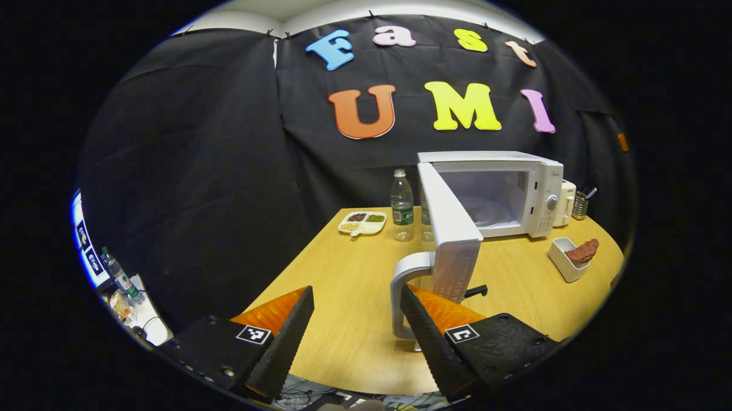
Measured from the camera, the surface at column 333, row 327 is 0.254 metres away.
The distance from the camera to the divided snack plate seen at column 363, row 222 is 0.624 metres.
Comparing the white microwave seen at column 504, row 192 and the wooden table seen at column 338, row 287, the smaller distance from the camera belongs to the wooden table.
